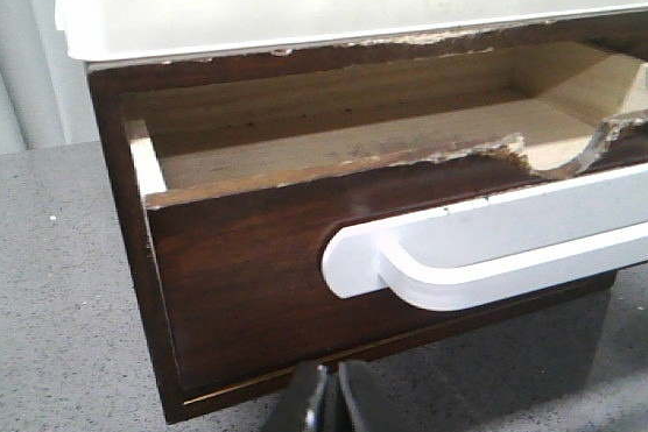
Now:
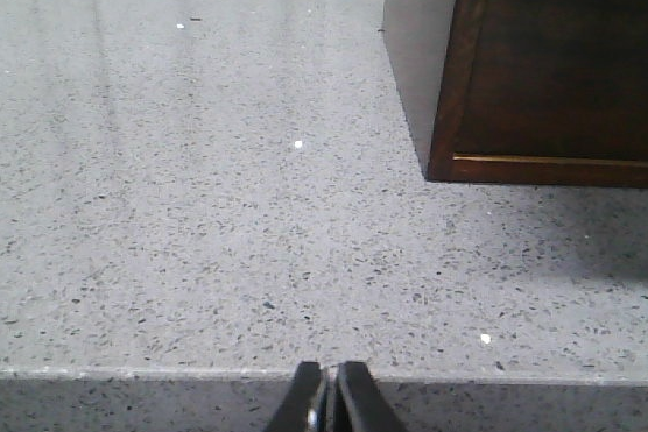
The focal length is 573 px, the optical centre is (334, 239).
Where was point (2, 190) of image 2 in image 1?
out of view
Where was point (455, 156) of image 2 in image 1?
[184, 402]
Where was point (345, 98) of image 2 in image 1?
[94, 337]
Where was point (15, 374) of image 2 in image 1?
out of view
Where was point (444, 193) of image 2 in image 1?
out of view
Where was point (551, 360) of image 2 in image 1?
out of view
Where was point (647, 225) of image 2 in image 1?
hidden
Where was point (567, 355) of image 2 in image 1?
out of view
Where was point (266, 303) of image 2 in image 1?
out of view
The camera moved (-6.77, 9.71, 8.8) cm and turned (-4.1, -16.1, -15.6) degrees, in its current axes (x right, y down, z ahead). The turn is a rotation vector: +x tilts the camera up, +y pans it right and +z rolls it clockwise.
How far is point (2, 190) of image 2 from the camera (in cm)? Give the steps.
In image 1: out of view, so can't triangulate
Depth: about 25.9 cm
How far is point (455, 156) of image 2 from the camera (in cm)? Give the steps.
In image 1: (184, 402)
Lens distortion: small
With the camera's turn undone = (184, 402) rotated by (4.1, 16.1, 15.6) degrees = (317, 331)
Parallax in y = 331 - 156 = 175 px
Pixels from centre = 331 - 239 = 92 px
Depth = (focal length * move down - pixels from centre * move ahead) / parallax = (573 * 9.71 - 92 * 8.8) / 175 = (5563.83 - 809.6) / 175 = 4754.23 / 175 = 27.2 cm
